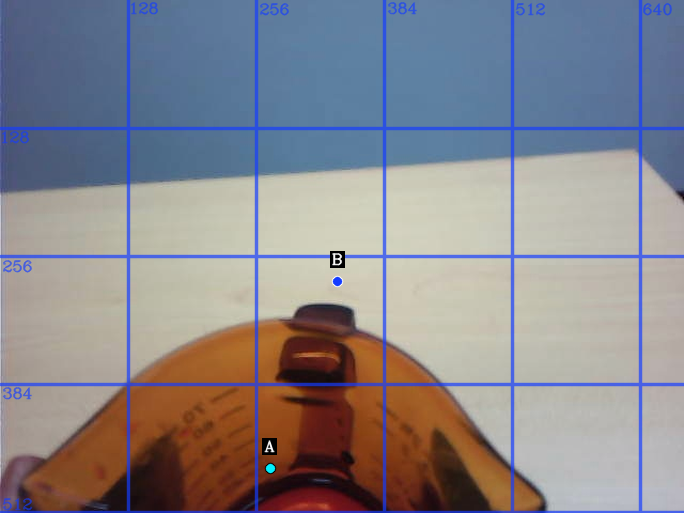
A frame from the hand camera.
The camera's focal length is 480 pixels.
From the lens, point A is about 0.104 m away.
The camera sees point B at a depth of 0.359 m.
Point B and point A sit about 0.257 m from each other.
